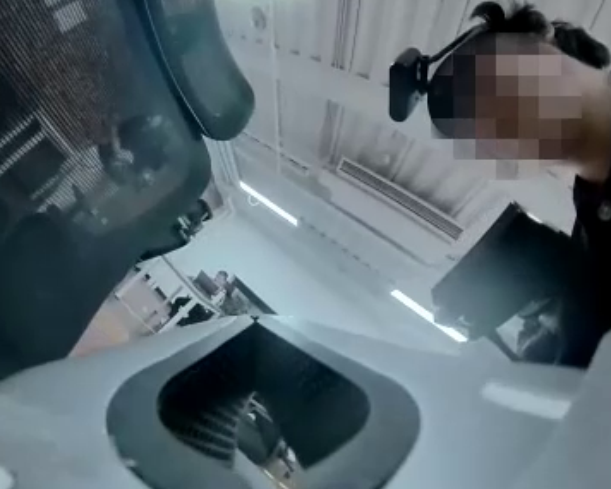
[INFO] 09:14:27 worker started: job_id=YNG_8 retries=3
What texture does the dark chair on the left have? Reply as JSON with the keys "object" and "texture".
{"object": "chair", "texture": "mesh"}
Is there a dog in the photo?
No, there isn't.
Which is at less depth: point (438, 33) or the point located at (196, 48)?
The point located at (196, 48)
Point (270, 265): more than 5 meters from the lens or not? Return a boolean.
False
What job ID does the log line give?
YNG_8
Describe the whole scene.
This is a tilted indoor view looking up towards a pale ceiling with bright strip lights. A dark chair fills the left side, and a person with a pixelated face is at the upper right. In the foreground is a pale surface with a dark-rimmed opening.
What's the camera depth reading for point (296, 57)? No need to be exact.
~1.9 meters
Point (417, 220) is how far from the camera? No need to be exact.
~2.4 meters
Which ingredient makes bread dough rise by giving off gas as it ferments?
Yeast
